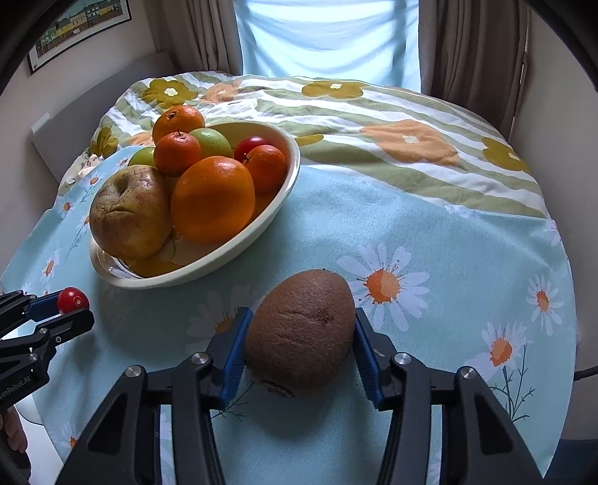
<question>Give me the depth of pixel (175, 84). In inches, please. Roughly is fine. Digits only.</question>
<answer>37</answer>
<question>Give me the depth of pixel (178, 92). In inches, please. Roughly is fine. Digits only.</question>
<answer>37</answer>
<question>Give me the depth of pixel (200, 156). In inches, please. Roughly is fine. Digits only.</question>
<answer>6</answer>
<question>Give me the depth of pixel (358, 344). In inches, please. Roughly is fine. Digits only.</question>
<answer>4</answer>
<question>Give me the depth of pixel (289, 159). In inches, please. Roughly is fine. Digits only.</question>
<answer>7</answer>
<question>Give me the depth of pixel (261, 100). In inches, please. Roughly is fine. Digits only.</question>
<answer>31</answer>
